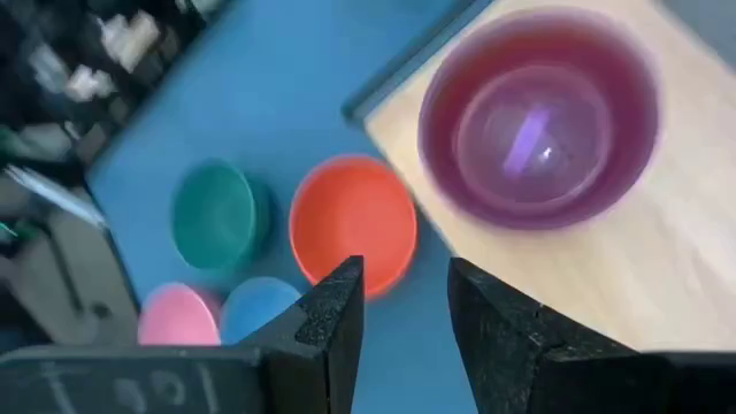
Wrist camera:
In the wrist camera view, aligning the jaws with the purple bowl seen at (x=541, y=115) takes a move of 9.9 centimeters right and 2.9 centimeters up.
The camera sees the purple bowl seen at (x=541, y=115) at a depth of 23.5 centimeters.
